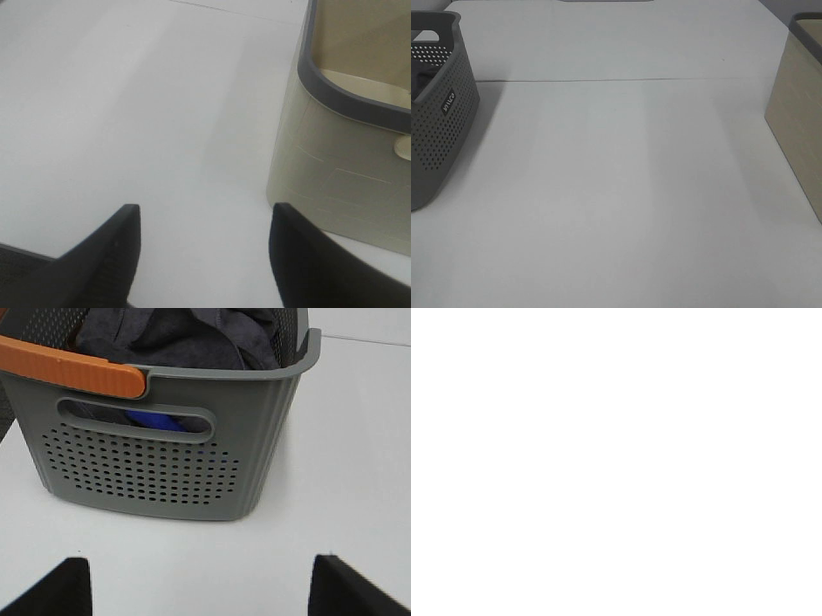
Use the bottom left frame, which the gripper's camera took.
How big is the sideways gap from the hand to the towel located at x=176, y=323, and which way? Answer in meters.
left by 0.020
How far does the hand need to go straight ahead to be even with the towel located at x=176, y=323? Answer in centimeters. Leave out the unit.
40.0
